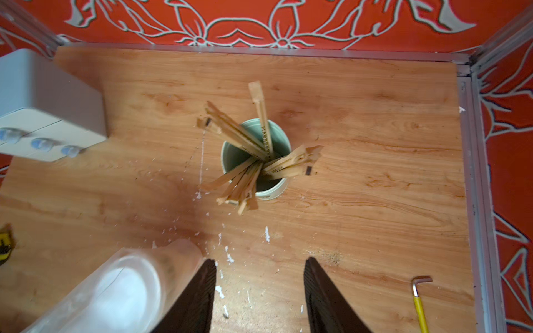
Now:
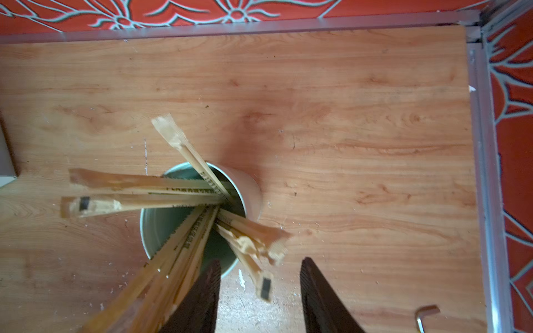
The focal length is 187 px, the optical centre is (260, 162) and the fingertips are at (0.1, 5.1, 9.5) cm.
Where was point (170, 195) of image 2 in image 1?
[241, 139]
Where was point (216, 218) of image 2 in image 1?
[262, 167]
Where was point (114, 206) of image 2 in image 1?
[218, 130]
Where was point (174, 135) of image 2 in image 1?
[257, 94]
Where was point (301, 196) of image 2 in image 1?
[320, 175]
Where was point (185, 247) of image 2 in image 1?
[246, 174]
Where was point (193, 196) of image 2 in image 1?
[252, 146]
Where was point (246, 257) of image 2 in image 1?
[295, 165]
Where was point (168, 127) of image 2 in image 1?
[256, 89]
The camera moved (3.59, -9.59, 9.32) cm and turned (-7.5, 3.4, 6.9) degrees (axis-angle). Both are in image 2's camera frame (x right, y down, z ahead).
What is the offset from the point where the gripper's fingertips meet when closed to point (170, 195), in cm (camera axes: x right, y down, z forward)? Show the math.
In image 1: (241, 139)
Lens distortion: small, but non-square pixels can throw off triangulation
Estimated depth ≈ 18.0 cm
Right of the camera ≈ -8.8 cm
Down from the camera ≈ 2.9 cm
Offset = (right, down, depth) - fingertips = (-8.8, 2.9, 18.0) - (0.1, 5.1, 9.5) = (-8.9, -2.2, 8.5) cm
Between the fingers? no
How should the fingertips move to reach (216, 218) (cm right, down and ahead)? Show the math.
In image 1: (262, 167)
Lens distortion: small
Corrected for the turn = (262, 167) rotated by (7.5, -3.4, -6.9) degrees = (250, 143)
Disparity in y = 143 - 218 = -75 px
Pixels from centre = 143 - 162 = -19 px
Depth = (focal length * move down - pixels from centre * move ahead) / disparity = (187 * (-9.59) - (-19) * 9.32) / (-75) = (-1793.33 - (-177.08)) / (-75) = -1616.25 / (-75) = 21.6 cm
Right of the camera ≈ -5.1 cm
Down from the camera ≈ 6.0 cm
Offset = (right, down, depth) - fingertips = (-5.1, 6.0, 21.6) - (0.1, 5.1, 9.5) = (-5.2, 0.9, 12.1) cm
Between the fingers? no
